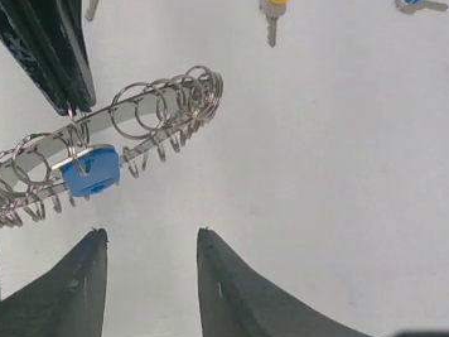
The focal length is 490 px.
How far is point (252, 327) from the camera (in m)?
0.08
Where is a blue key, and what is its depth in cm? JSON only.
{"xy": [101, 163], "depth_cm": 18.3}
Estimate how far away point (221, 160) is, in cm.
44.5
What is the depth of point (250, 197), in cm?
44.2
